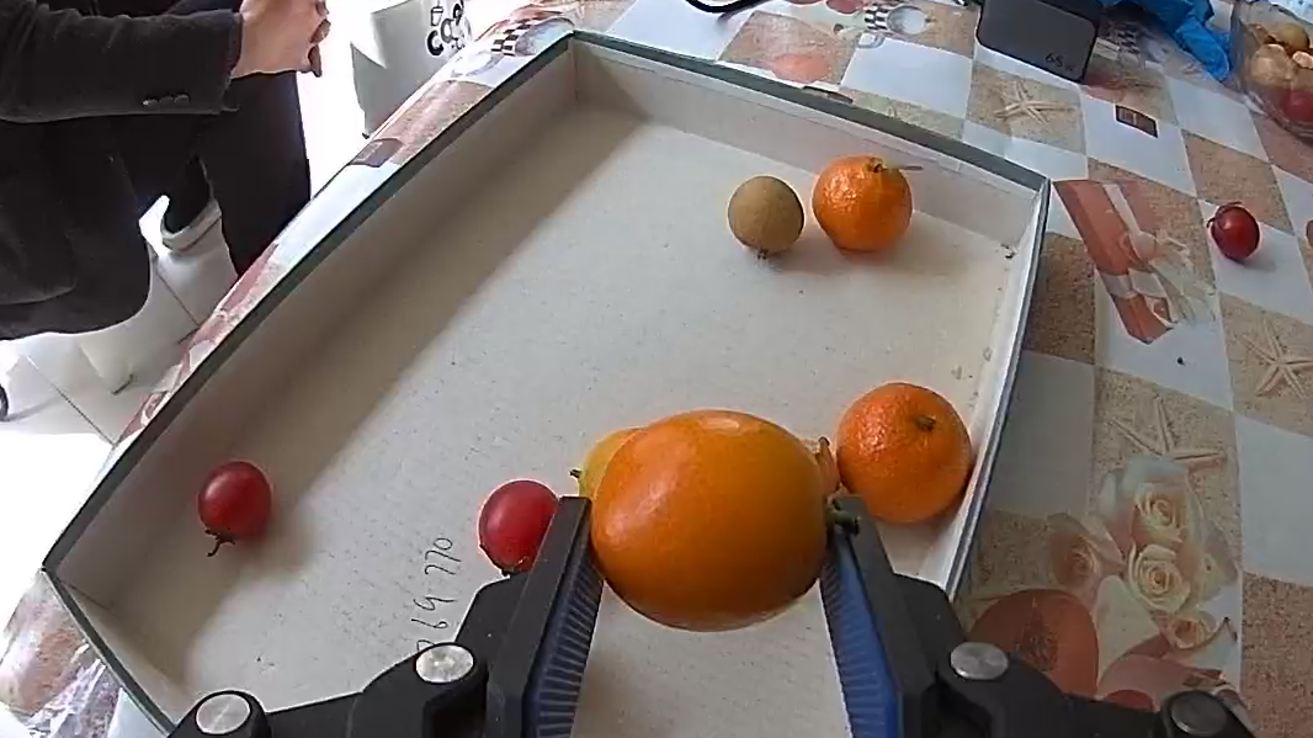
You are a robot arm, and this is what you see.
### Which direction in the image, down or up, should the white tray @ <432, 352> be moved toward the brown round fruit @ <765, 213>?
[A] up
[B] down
[A] up

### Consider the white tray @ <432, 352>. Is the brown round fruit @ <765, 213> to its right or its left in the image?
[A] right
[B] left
[A] right

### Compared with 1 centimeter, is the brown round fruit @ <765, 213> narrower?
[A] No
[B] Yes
[A] No

